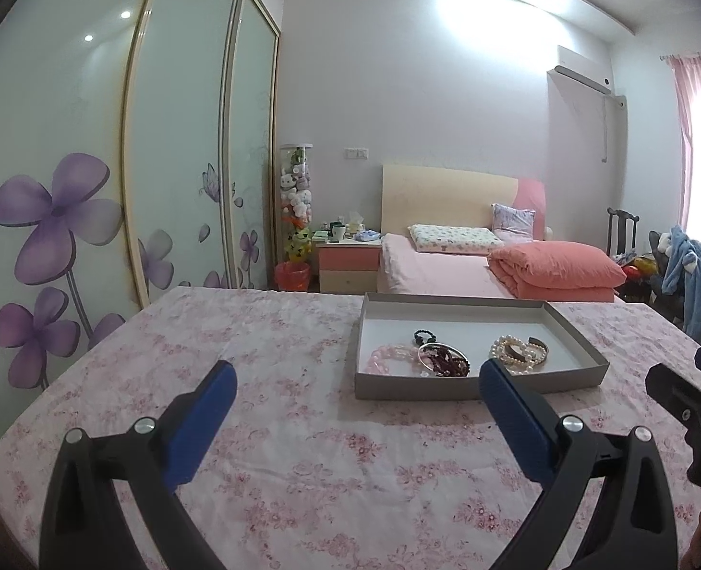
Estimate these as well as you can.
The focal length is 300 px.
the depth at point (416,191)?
87.0 inches
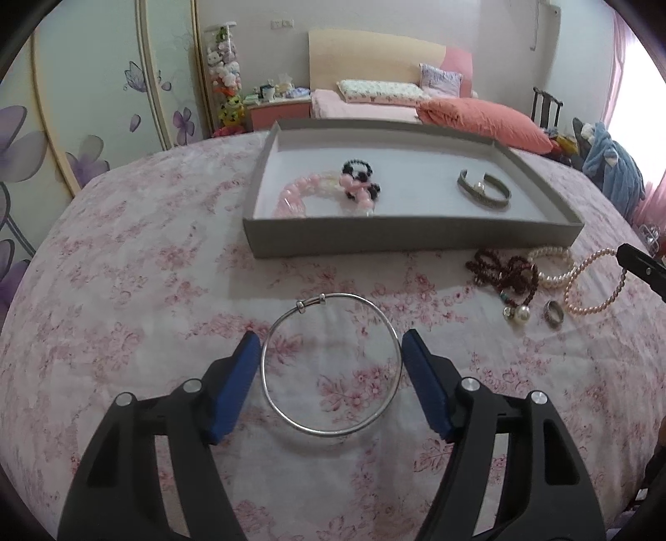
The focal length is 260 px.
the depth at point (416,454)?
3.8 inches
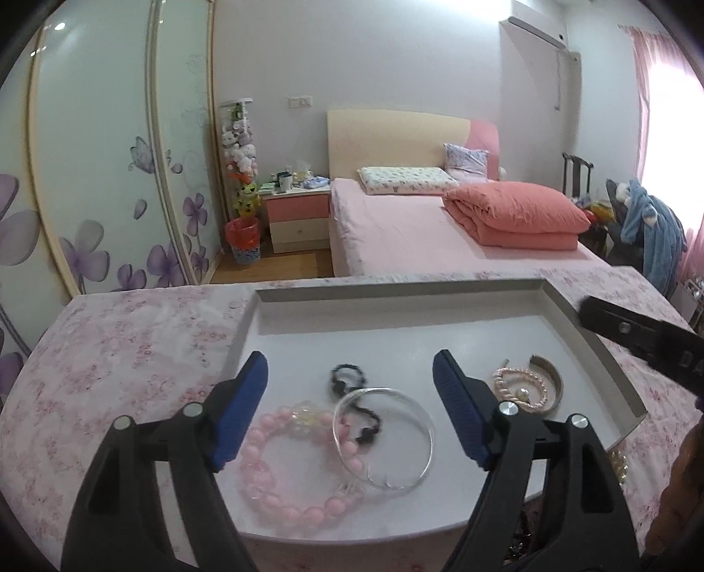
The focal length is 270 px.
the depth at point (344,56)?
58.8 inches
